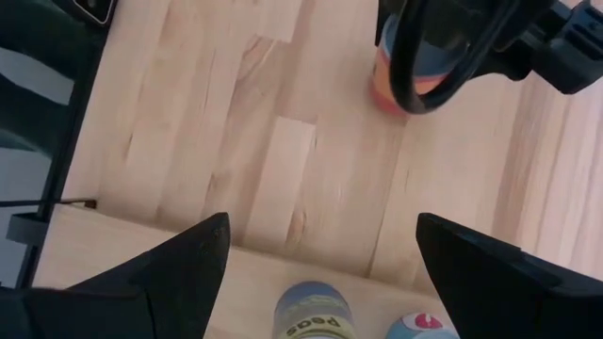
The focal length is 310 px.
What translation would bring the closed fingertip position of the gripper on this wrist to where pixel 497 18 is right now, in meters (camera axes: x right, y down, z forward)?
(0.078, -0.087, 0.026)

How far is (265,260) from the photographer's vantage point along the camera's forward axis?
0.899ft

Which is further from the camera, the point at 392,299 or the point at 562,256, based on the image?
the point at 562,256

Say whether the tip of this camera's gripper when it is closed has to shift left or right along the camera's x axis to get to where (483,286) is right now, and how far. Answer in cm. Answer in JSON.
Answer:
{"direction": "right", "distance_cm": 3.5}

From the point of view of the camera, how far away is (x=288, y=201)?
319 millimetres

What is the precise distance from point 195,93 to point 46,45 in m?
0.696

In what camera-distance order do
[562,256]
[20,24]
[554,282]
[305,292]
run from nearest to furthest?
[554,282], [305,292], [562,256], [20,24]

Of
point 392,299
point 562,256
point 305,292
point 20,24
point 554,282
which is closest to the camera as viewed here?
point 554,282

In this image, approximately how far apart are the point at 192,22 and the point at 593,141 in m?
0.446

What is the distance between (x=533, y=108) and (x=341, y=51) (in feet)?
0.704

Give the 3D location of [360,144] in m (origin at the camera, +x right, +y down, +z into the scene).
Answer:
(0.064, -0.029, 0.322)

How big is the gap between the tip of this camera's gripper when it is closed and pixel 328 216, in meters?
0.212

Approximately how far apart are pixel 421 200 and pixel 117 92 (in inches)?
13.46

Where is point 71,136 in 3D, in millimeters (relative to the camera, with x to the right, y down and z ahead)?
(-242, -38, 322)

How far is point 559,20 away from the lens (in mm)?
172

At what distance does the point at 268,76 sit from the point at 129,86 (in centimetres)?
14.9

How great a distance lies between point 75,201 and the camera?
0.314 meters

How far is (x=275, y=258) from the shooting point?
0.276m

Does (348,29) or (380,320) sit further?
(348,29)

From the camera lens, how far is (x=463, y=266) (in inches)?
3.26

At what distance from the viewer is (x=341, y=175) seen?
1.050 feet

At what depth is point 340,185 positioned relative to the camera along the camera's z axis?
1.049 ft

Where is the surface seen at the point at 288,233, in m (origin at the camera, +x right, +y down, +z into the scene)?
(-0.011, 0.063, 0.317)

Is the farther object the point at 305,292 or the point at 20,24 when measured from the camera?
the point at 20,24

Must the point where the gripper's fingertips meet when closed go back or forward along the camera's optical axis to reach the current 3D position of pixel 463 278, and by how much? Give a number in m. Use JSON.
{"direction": "back", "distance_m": 0.027}

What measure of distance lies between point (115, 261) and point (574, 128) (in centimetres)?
47.8

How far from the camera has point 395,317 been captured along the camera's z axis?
26.9cm
